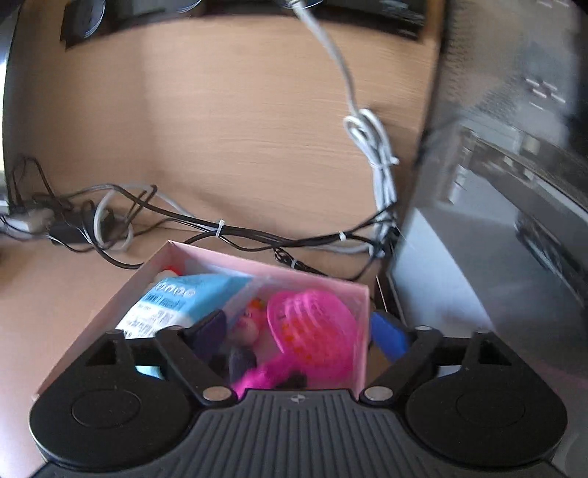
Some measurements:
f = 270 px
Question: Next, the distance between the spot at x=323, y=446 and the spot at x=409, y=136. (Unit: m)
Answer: Approx. 0.322 m

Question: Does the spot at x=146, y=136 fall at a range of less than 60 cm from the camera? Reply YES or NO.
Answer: YES

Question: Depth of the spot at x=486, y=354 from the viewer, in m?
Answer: Approx. 0.072 m

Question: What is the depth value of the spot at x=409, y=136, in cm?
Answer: Approx. 28.4 cm

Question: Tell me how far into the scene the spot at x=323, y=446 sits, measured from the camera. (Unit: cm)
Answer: Approx. 4.2 cm

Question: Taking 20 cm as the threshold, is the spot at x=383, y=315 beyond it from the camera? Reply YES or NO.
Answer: NO

